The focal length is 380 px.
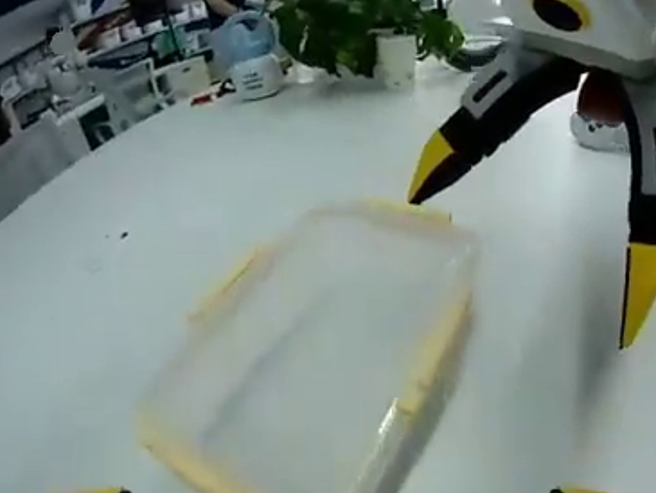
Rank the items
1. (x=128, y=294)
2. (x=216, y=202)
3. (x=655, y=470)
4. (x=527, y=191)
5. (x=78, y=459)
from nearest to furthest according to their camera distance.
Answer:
(x=655, y=470), (x=78, y=459), (x=128, y=294), (x=527, y=191), (x=216, y=202)

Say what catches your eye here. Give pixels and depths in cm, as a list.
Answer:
- rectangular container (310, 364): 22.6 cm
- smooth white round table (58, 331): 29.8 cm
- potted plant (360, 22): 61.6 cm

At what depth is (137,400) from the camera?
222 mm

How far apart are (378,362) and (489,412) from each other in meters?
0.07

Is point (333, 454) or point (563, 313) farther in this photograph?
point (563, 313)

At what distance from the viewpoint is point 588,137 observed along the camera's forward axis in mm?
432

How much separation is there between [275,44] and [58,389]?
0.79 m

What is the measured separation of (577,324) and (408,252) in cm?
14.1

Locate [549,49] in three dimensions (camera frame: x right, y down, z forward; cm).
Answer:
(11.5, -11.5, 16.2)

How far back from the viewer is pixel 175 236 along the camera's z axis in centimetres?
38.1

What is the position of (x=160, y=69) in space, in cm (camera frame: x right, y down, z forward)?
(-127.5, -140.6, 250.1)

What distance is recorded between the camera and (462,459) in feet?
0.53

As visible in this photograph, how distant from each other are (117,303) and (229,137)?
38.2cm

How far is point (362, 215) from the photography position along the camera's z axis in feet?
1.15

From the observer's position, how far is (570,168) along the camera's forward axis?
1.279ft

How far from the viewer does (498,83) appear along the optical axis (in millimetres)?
194

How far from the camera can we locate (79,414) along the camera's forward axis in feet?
0.71

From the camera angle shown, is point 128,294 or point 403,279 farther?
point 128,294
